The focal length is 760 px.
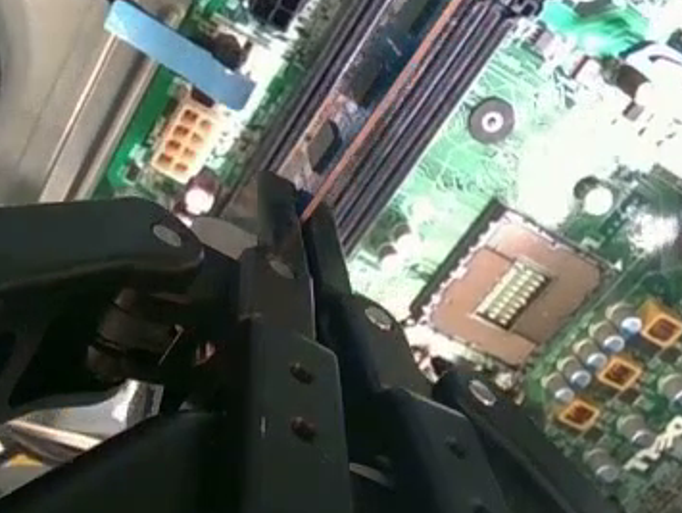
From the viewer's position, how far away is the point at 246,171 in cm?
18.9

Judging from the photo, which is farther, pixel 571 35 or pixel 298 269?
pixel 571 35

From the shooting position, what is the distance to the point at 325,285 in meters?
0.132

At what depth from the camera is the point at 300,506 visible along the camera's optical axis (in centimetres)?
7.2

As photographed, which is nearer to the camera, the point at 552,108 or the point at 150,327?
the point at 150,327

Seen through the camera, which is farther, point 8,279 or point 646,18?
point 646,18

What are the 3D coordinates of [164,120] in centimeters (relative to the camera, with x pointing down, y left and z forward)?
(-3.4, 4.4, 18.4)

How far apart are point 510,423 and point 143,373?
0.178ft

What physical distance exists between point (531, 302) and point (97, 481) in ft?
0.568

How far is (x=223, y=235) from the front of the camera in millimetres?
131

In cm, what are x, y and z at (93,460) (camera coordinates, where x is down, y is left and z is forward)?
(2.1, 2.5, 7.5)

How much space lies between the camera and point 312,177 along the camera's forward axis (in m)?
0.192

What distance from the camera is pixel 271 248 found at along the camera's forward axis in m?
0.128

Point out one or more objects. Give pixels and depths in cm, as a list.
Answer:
- motherboard (642, 171): 21.2 cm
- ram (402, 56): 18.1 cm

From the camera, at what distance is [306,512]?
2.81 inches

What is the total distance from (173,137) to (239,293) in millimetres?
78

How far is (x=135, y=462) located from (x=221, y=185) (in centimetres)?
11.9

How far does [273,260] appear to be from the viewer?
0.124 meters
